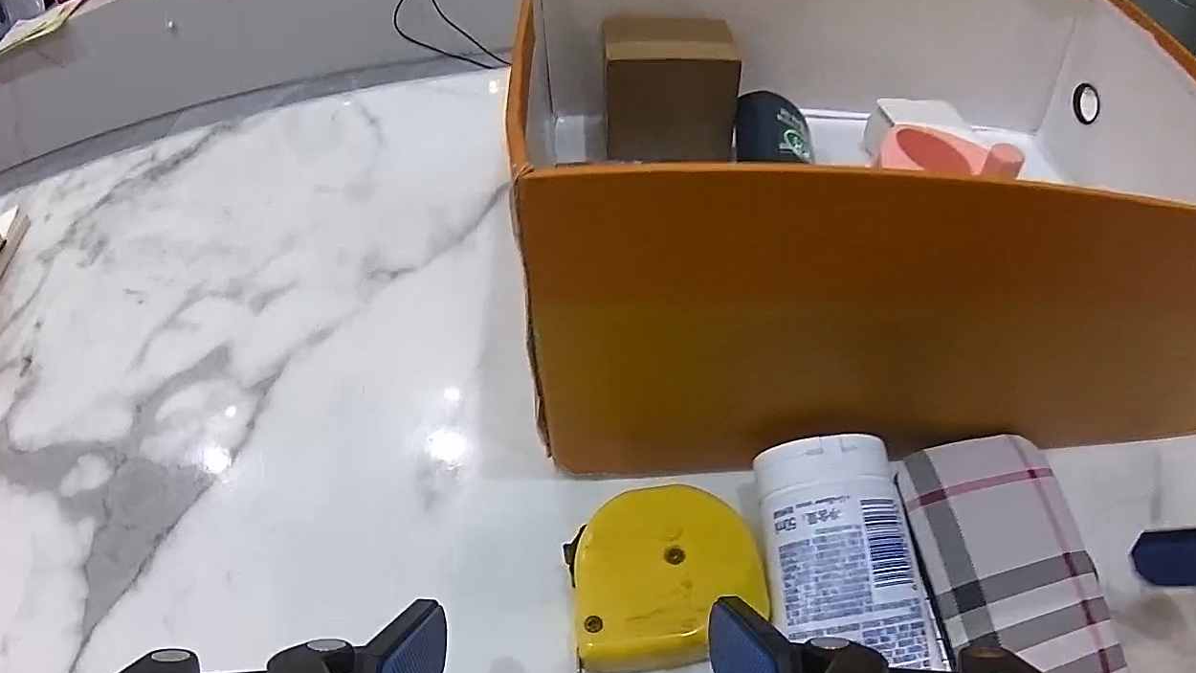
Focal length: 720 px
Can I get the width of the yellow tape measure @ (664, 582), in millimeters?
52 millimeters.
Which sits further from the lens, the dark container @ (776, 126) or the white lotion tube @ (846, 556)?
The dark container.
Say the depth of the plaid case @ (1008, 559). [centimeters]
17.7 centimeters.
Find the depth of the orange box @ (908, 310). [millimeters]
159 millimeters.
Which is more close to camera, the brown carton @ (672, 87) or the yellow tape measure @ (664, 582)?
The yellow tape measure.
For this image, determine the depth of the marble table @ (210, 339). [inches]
10.7 inches.
